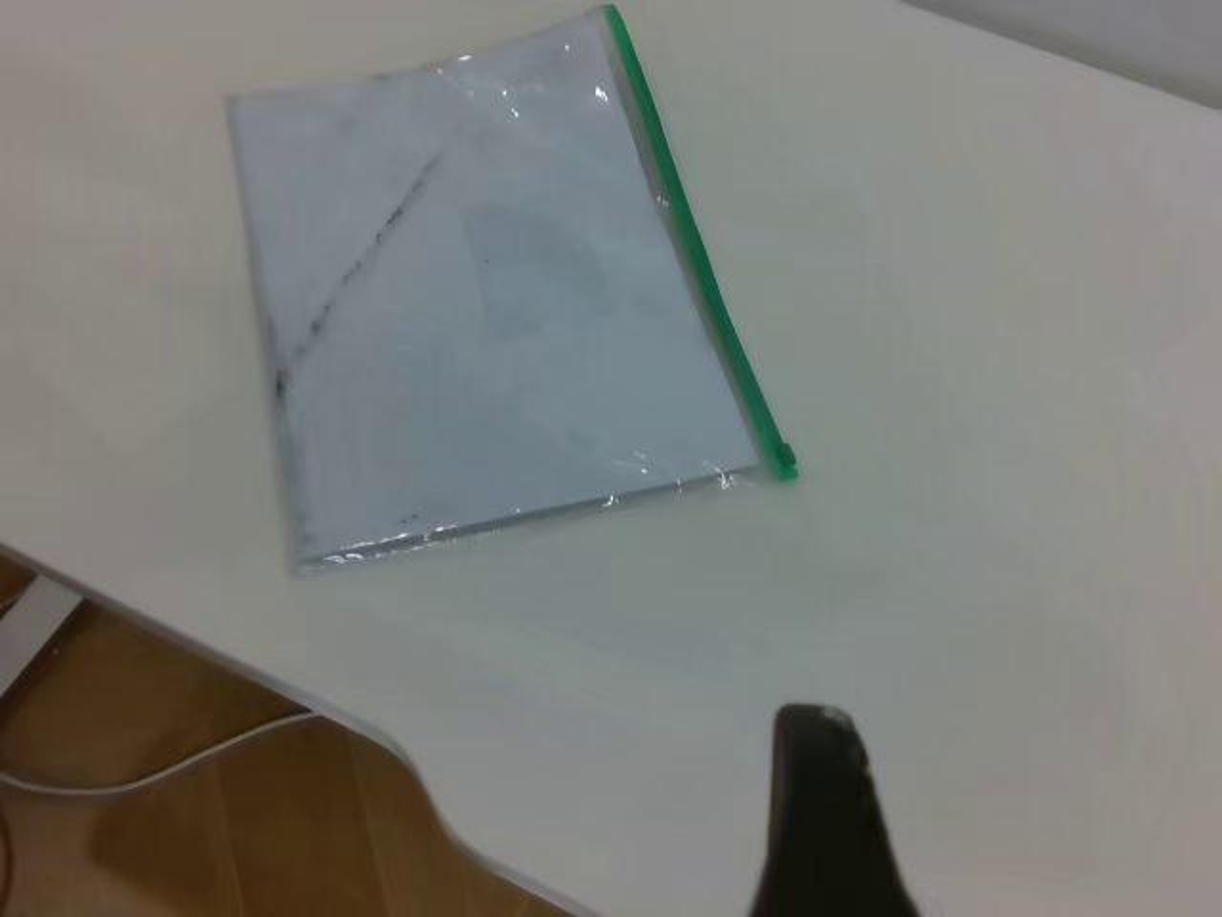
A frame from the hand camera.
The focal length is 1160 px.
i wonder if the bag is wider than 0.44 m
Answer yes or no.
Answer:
No.
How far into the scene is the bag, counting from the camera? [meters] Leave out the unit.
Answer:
0.609
